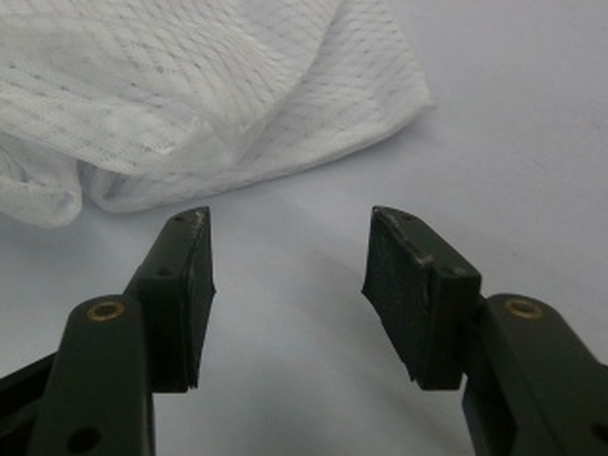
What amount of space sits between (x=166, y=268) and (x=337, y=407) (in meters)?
0.072

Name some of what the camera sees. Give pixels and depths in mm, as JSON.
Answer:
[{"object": "cloth", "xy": [130, 94], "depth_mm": 121}]

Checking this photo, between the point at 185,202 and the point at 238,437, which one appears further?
the point at 185,202

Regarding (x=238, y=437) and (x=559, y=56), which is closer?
(x=238, y=437)

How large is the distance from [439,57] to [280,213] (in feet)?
0.305

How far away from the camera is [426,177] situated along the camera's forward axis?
0.491 ft

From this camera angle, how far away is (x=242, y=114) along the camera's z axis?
0.429ft

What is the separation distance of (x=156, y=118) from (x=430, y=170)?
0.094 m

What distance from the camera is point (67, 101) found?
0.119m

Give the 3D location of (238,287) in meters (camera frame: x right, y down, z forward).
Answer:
(-0.022, 0.020, 0.138)

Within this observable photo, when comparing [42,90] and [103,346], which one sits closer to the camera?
[103,346]

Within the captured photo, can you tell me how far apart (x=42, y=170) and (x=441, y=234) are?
135 mm

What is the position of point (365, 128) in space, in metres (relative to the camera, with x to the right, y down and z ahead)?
(0.022, -0.037, 0.156)

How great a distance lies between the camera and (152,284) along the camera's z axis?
0.231 feet

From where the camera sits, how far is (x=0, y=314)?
14.1cm

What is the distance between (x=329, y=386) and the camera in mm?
122

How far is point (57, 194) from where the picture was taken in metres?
0.133

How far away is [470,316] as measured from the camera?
0.077 meters
